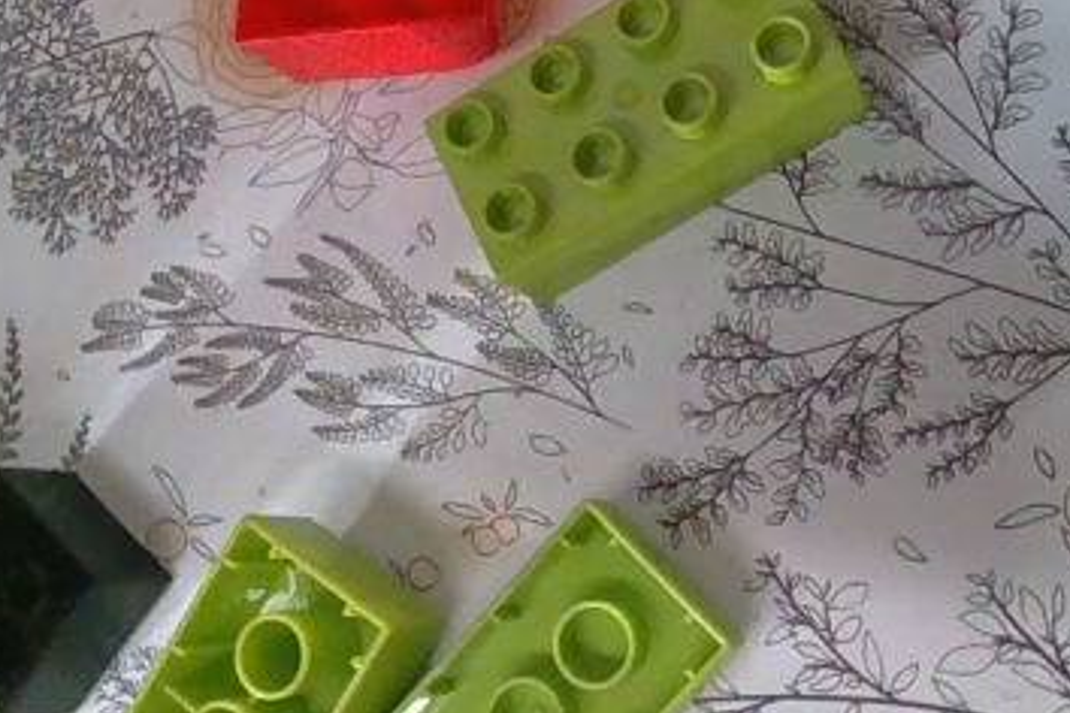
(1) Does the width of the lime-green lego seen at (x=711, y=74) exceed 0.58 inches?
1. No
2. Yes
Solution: 2. Yes
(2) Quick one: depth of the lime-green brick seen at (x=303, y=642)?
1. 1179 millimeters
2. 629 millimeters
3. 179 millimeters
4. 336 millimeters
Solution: 3. 179 millimeters
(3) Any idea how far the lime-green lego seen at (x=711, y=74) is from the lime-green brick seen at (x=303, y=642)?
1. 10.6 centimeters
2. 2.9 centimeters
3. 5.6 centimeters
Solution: 1. 10.6 centimeters
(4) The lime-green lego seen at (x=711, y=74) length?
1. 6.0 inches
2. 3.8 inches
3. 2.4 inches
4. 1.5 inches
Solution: 3. 2.4 inches
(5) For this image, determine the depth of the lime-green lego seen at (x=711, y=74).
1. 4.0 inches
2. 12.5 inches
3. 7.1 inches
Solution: 3. 7.1 inches
